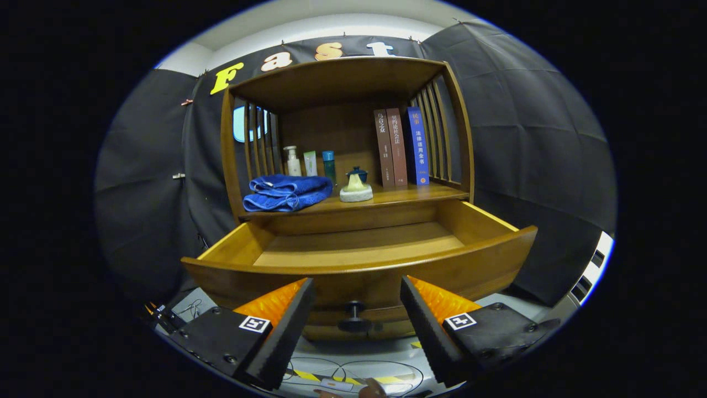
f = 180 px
In camera coordinates, the cabinet at (348, 139) has a depth of 0.634 m.
In this image, the depth of the folded blue towel at (288, 194) is roughly 0.364 m.
As the crow flies, the countertop at (409, 195) to the cabinet at (348, 139) is 0.390 m.
Behind the countertop at (409, 195), at a greater camera distance, sits the point at (401, 172), by 0.123 m.
A straight line from the point at (362, 202) to the folded blue towel at (288, 194) would be 0.158 m long.
